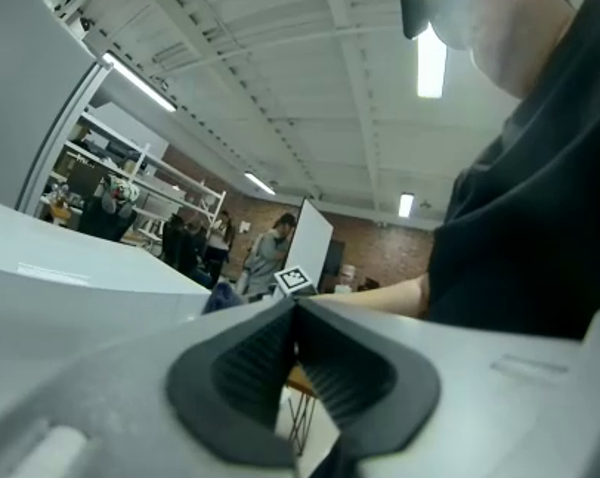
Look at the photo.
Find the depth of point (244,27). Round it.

Approx. 143 cm

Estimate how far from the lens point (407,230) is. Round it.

Approx. 471 cm

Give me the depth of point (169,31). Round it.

Approx. 151 cm

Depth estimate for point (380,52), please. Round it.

Approx. 143 cm

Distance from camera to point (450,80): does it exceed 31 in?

Yes

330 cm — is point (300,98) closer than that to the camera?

Yes

